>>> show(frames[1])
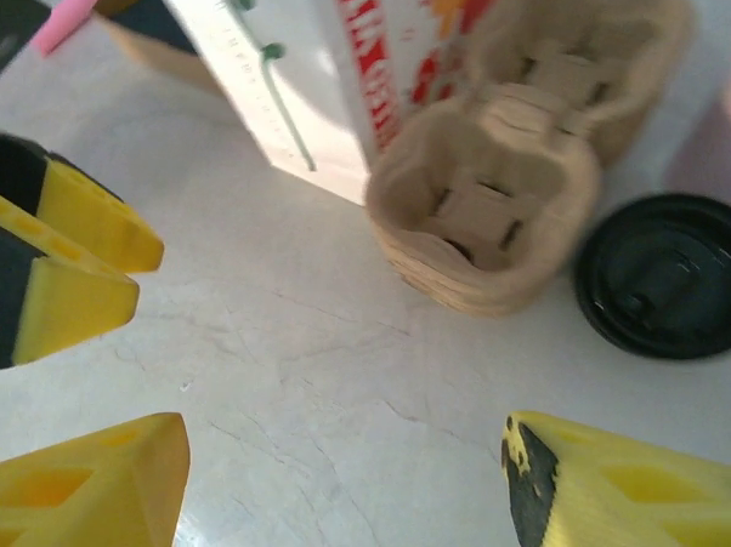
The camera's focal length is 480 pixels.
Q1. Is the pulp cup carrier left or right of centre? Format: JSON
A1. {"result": "right"}

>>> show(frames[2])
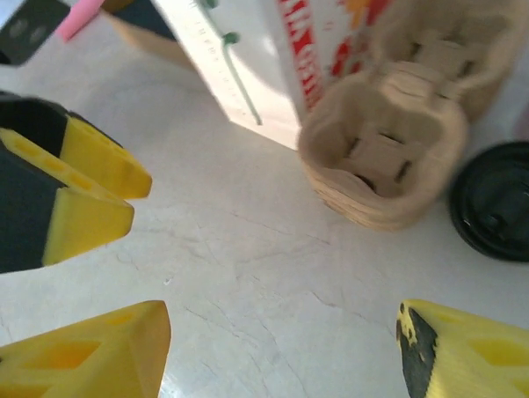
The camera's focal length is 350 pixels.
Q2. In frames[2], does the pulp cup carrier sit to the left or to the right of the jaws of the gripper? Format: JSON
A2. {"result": "right"}

